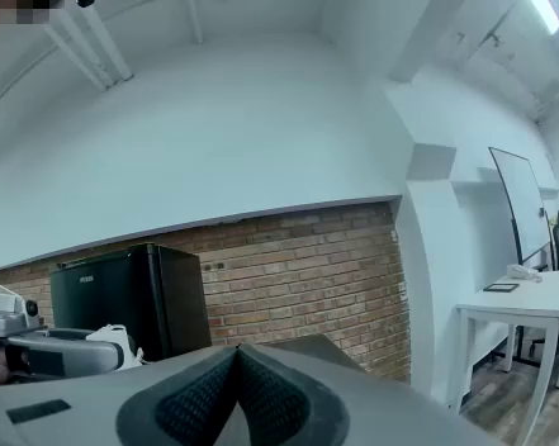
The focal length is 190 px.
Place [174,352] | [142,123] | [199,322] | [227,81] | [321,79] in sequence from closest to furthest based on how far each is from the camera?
1. [174,352]
2. [199,322]
3. [142,123]
4. [227,81]
5. [321,79]

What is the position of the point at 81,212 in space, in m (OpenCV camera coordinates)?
(-1.166, -0.109, 0.788)

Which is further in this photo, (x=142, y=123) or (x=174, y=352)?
(x=142, y=123)

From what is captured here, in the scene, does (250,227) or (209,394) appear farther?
(250,227)

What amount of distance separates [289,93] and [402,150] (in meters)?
0.76

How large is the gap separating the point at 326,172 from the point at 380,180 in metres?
0.33

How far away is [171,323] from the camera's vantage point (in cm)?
38.9

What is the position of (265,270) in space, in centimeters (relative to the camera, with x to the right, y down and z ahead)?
(-6.9, 24.8, 98.1)

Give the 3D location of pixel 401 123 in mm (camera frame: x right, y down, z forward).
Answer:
(668, -543, 946)

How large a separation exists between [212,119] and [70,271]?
1.05 meters

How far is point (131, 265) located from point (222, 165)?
0.72 metres

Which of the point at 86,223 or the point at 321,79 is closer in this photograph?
the point at 86,223

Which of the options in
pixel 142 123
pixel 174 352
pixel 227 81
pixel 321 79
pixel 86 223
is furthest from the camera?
pixel 321 79

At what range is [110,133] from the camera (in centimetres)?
95.2

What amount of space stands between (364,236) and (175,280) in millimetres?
1019

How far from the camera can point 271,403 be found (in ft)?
0.20

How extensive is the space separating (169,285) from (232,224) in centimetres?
61.7

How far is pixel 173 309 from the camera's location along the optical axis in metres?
0.42

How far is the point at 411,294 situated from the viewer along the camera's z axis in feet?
3.34

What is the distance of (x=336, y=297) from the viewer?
0.99 m

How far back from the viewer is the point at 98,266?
346mm

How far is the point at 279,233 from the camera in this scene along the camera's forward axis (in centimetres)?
104.5

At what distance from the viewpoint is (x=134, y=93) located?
3.496 feet
